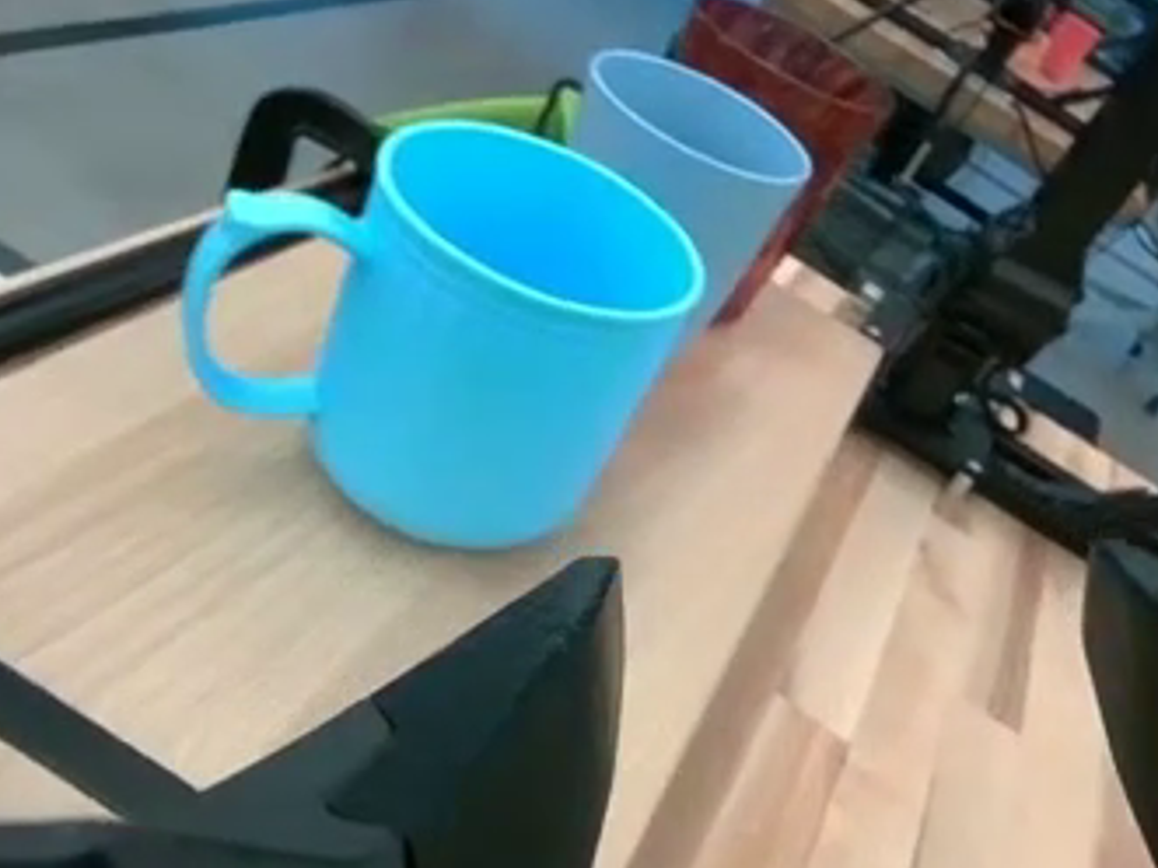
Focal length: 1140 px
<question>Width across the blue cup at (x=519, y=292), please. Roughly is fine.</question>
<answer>Approx. 106mm</answer>
